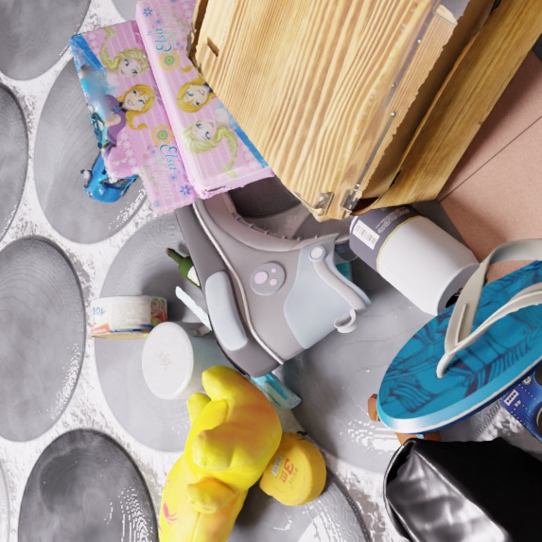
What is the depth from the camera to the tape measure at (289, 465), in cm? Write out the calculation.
Opposite edges: (312, 442), (281, 503)
Real size across the view ≈ 6.6 cm
Apparent size = sqrt((312 - 281)^2 + (503 - 442)^2) = 68 px
Focal length ≈ 870 px
Distance from the camera = focal length * real size / apparent size = 870 * 6.6 / 68 = 84.4 cm
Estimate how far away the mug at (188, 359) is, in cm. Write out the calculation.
Opposite edges: (141, 366), (233, 366)
Real size across the view ≈ 9.6 cm
Apparent size = 233 - 141 = 92 px
Distance from the camera = focal length * real size / apparent size = 870 * 9.6 / 92 = 90.8 cm
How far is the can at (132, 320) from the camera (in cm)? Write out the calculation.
Opposite edges: (88, 318), (167, 316)
Real size across the view ≈ 8.9 cm
Apparent size = sqrt((167 - 88)^2 + (318 - 316)^2) = 79 px
Distance from the camera = focal length * real size / apparent size = 870 * 8.9 / 79 = 98.0 cm
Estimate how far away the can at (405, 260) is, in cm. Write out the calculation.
Opposite edges: (358, 215), (455, 296)
Real size across the view ≈ 11.0 cm
Apparent size = sqrt((455 - 358)^2 + (296 - 215)^2) = 126 px
Distance from the camera = focal length * real size / apparent size = 870 * 11.0 / 126 = 76.0 cm
